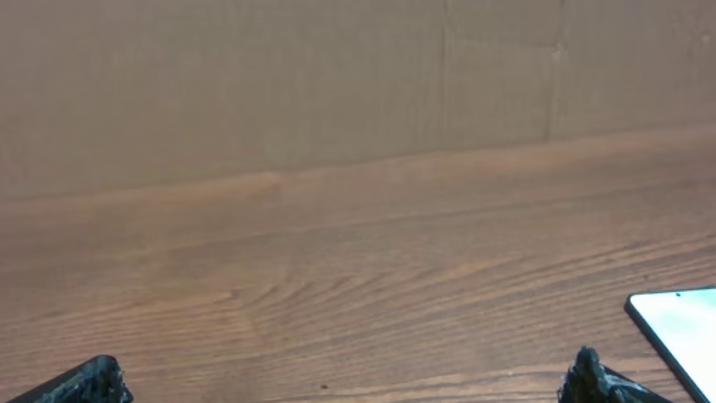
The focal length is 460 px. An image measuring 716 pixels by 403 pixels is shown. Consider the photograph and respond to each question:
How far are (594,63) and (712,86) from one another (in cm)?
17.6

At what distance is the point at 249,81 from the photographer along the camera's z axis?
0.575m

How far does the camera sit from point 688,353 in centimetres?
29.1

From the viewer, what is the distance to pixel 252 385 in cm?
30.5

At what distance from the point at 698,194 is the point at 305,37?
1.513ft

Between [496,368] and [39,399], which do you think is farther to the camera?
[496,368]

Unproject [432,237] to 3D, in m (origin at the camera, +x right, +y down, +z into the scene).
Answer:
(0.071, 0.035, 0.447)

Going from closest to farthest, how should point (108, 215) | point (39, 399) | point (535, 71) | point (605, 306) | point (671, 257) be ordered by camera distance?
point (39, 399) < point (605, 306) < point (671, 257) < point (108, 215) < point (535, 71)

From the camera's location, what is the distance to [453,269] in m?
0.401

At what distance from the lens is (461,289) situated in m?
0.375

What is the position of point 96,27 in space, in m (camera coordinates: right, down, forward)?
(-0.303, -0.200, 0.533)

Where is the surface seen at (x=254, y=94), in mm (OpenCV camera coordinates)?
(-130, -133, 582)

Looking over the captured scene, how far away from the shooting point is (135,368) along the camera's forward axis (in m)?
0.327

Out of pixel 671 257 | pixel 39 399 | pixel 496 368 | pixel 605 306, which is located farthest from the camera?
pixel 671 257

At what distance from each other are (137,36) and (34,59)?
0.126 metres

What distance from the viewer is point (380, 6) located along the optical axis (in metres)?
0.552

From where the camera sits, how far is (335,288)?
0.390 meters

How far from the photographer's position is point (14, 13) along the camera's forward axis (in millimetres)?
519

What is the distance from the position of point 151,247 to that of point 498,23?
0.478m

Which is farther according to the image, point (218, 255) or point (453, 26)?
point (453, 26)

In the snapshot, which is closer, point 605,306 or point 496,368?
point 496,368

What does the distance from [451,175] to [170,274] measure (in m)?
0.334

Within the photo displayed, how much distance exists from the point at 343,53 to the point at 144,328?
15.02 inches
